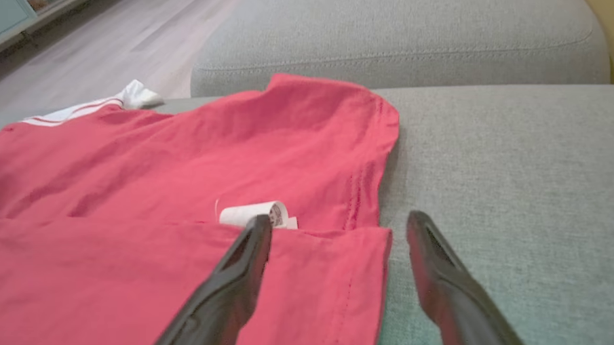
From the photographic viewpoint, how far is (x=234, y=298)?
0.078m

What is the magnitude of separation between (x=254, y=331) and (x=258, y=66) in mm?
382

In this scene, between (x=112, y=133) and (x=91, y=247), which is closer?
(x=91, y=247)

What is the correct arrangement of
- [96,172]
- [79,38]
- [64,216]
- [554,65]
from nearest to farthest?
[64,216]
[96,172]
[554,65]
[79,38]

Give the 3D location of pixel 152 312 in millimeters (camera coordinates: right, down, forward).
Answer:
(-68, 62, 148)

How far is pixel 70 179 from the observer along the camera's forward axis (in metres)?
0.248

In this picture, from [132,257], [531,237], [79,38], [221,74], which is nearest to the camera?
[531,237]

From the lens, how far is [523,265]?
130 millimetres

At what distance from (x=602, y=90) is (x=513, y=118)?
0.089 metres

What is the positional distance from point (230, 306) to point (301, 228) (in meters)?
0.089

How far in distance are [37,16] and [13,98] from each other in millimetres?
662

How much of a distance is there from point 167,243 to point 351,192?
94mm

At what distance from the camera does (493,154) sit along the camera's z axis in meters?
0.183

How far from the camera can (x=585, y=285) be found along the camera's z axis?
0.118 meters

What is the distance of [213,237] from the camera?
0.161m

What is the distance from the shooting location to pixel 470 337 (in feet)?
0.205

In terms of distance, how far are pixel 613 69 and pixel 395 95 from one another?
305mm

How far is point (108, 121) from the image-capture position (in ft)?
1.006

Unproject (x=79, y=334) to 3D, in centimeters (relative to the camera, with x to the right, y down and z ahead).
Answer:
(-10.0, 7.2, 14.8)

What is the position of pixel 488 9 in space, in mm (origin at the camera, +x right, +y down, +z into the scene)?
(210, -190, 383)

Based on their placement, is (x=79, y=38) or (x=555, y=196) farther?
(x=79, y=38)

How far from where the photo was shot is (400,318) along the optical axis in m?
0.126

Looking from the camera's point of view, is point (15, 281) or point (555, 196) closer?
point (555, 196)
